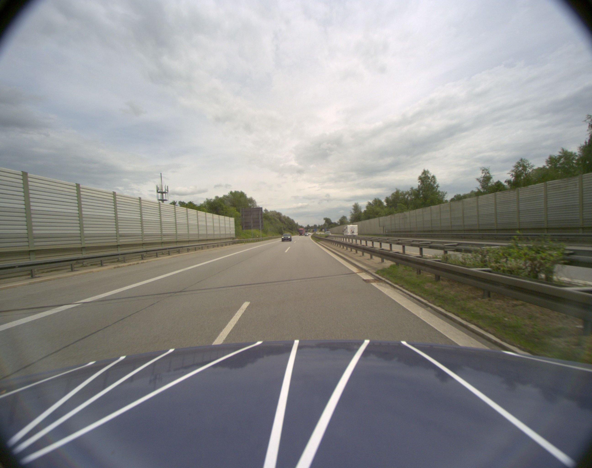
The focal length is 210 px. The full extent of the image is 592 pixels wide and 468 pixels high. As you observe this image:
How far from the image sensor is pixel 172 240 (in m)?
17.8

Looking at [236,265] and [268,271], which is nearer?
[268,271]

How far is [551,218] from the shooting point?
1549 centimetres

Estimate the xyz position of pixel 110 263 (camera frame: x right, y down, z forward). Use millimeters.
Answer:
(-10757, 1562, 11989)

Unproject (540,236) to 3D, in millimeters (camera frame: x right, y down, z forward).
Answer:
(17605, -11, 15016)

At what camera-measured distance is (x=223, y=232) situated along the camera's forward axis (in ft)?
96.2

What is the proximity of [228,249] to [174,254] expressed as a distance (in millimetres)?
5402

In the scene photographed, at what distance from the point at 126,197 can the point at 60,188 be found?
143 inches

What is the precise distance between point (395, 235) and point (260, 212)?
1309 inches

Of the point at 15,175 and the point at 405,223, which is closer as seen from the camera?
the point at 15,175

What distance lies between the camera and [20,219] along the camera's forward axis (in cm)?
825

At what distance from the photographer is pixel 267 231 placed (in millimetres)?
76407

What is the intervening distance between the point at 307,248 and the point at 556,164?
112ft

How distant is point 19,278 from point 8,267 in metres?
0.56

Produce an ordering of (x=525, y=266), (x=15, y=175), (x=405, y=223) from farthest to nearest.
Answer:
1. (x=405, y=223)
2. (x=15, y=175)
3. (x=525, y=266)

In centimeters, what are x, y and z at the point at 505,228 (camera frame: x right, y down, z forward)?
(1908, -71, 1906)

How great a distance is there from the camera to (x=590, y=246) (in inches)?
501

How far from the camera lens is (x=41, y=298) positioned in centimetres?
590

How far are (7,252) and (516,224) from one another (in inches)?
1247

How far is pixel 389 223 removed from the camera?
44.7 meters

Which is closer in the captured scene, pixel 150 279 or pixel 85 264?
pixel 150 279

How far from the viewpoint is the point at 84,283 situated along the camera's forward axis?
760cm

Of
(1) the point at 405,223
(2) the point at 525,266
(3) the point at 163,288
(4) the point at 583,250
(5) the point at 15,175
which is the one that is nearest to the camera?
(2) the point at 525,266
